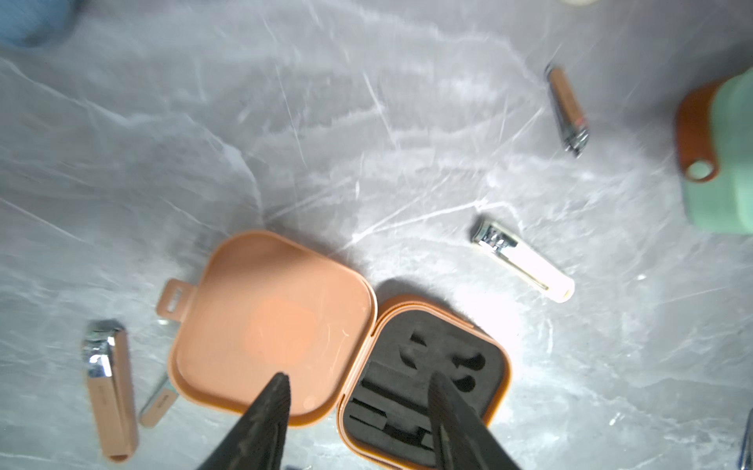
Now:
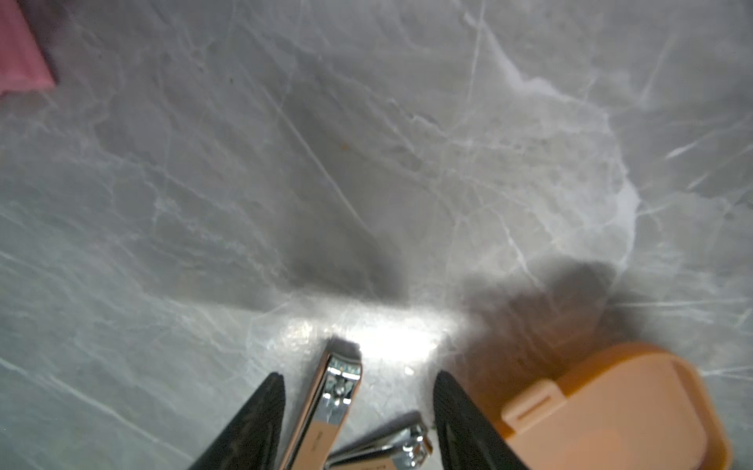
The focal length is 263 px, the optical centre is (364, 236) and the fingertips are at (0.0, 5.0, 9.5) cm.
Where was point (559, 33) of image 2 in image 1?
[133, 88]
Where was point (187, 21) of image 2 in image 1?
out of view
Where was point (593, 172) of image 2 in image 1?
[201, 148]
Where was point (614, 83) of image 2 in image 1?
[180, 98]
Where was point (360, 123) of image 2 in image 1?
[42, 182]
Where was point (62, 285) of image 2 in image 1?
out of view
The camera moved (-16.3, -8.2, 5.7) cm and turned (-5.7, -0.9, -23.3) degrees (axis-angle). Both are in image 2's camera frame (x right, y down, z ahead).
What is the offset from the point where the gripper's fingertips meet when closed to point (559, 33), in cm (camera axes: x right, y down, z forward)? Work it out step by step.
In image 1: (133, 88)
Lens distortion: small
With the camera's turn undone = (133, 88) rotated by (5.7, 0.9, 23.3) degrees = (209, -33)
Disparity in x = 209 - 559 = -350 px
Pixels from centre = 209 - 364 = -155 px
Depth = (focal length * move right - pixels from centre * move ahead) / disparity = (263 * (-16.3) - (-155) * 5.7) / (-350) = (-4286.9 - (-883.5)) / (-350) = -3403.4 / (-350) = 9.7 cm
Right of the camera ≈ 7.3 cm
Down from the camera ≈ -7.1 cm
Offset = (right, down, depth) - fingertips = (7.3, -7.1, 9.7) - (0.0, 5.0, 9.5) = (7.3, -12.1, 0.2) cm
Between the fingers? no
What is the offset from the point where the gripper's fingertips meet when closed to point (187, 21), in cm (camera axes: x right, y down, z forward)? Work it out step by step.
In image 1: out of view, so can't triangulate
Depth ≈ 9.4 cm
Right of the camera ≈ -6.3 cm
Down from the camera ≈ -7.2 cm
Offset = (right, down, depth) - fingertips = (-6.3, -7.2, 9.4) - (0.0, 5.0, 9.5) = (-6.3, -12.2, -0.1) cm
Between the fingers? no
